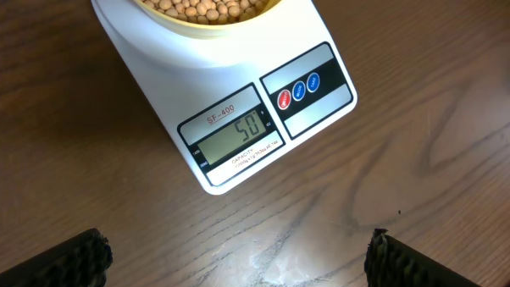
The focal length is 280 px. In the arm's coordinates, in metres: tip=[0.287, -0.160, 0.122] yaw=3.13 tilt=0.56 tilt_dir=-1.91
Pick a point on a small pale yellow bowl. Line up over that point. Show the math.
Small pale yellow bowl: at (191, 30)
Spot straight below the gripper: (208, 205)
Error right in the image ≈ -0.017 m
Error up in the image ≈ 0.110 m
Image right, in the arm's axes = (cos(yaw), sin(yaw)) = (cos(3.13), sin(3.13)) = (-1.000, 0.012)
Image up, in the arm's axes = (-sin(yaw), cos(yaw)) = (-0.012, -1.000)
Move = error right × image right + error up × image up = -0.017 × (-1.000, 0.012) + 0.110 × (-0.012, -1.000) = (0.016, -0.110) m
Target = tip + move = (0.287, -0.160) + (0.016, -0.110) = (0.303, -0.270) m
Distance to move = √(0.016² + (-0.110)²) = 0.111 m
Lined up before the move (within 0.02 m)? 0.111 ≥ 0.02, so no
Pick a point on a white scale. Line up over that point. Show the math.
White scale: at (247, 92)
Spot straight below the gripper: (208, 205)
Error right in the image ≈ 0.026 m
Error up in the image ≈ 0.087 m
Image right, in the arm's axes = (cos(yaw), sin(yaw)) = (cos(3.13), sin(3.13)) = (-1.000, 0.012)
Image up, in the arm's axes = (-sin(yaw), cos(yaw)) = (-0.012, -1.000)
Move = error right × image right + error up × image up = 0.026 × (-1.000, 0.012) + 0.087 × (-0.012, -1.000) = (-0.027, -0.087) m
Target = tip + move = (0.287, -0.160) + (-0.027, -0.087) = (0.260, -0.247) m
Distance to move = √((-0.027)² + (-0.087)²) = 0.091 m
Lined up before the move (within 0.02 m)? 0.091 ≥ 0.02, so no
